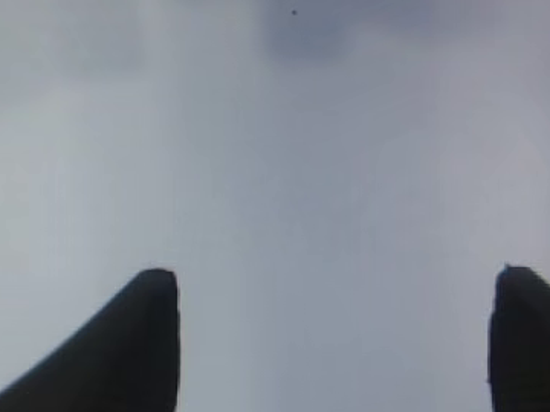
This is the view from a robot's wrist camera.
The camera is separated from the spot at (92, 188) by 23.1 cm.
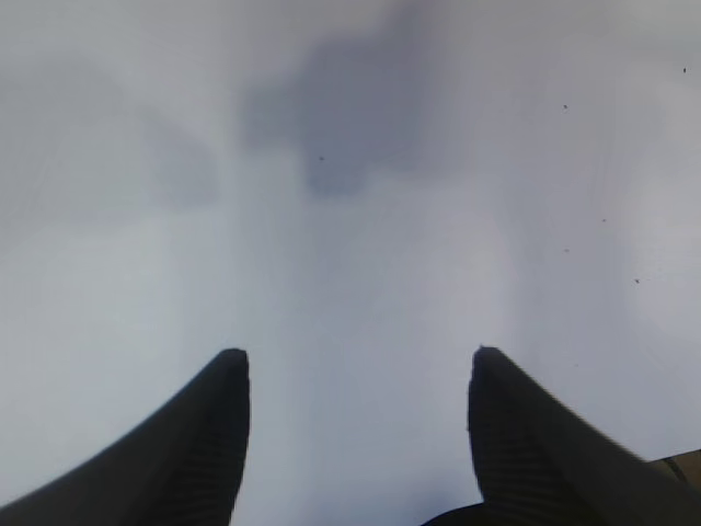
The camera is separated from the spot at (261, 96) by 21.8 cm.
